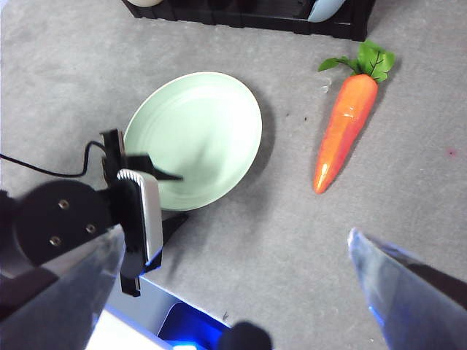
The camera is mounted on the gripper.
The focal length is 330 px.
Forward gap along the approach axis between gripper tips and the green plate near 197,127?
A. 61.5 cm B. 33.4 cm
B
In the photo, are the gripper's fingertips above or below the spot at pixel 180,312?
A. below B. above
B
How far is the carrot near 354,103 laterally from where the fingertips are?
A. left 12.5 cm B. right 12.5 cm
B
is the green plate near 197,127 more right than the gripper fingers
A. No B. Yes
A
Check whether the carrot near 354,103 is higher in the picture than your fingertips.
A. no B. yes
B
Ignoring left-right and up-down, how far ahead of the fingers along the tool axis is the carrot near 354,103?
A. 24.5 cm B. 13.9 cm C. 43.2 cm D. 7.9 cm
A
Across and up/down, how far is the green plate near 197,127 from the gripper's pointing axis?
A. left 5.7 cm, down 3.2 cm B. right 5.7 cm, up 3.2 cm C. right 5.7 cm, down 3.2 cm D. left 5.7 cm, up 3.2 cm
A
